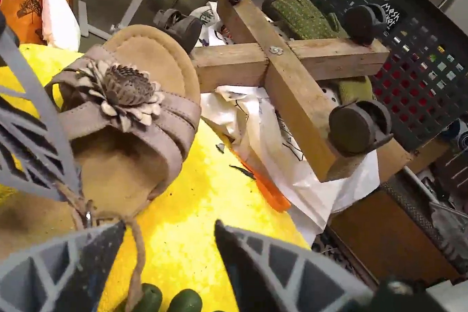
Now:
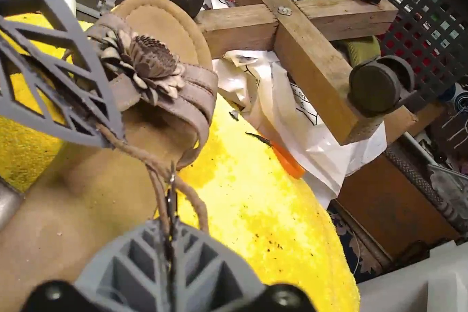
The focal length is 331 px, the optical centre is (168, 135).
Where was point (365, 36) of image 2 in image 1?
[357, 76]
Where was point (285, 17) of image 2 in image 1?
[275, 57]
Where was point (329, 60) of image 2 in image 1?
[314, 100]
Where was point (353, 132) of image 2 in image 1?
[332, 171]
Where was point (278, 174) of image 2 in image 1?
[258, 207]
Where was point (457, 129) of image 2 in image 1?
[461, 168]
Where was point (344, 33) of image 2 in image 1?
[335, 72]
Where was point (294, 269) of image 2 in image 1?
hidden
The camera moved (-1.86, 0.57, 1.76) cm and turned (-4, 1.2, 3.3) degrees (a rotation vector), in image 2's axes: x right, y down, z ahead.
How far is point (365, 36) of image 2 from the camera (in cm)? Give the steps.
In image 1: (357, 76)
Lens distortion: too large to triangulate
Estimated depth ≈ 42.9 cm
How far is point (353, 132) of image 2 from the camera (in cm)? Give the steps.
In image 1: (332, 171)
Lens distortion: too large to triangulate
Estimated depth ≈ 28.8 cm
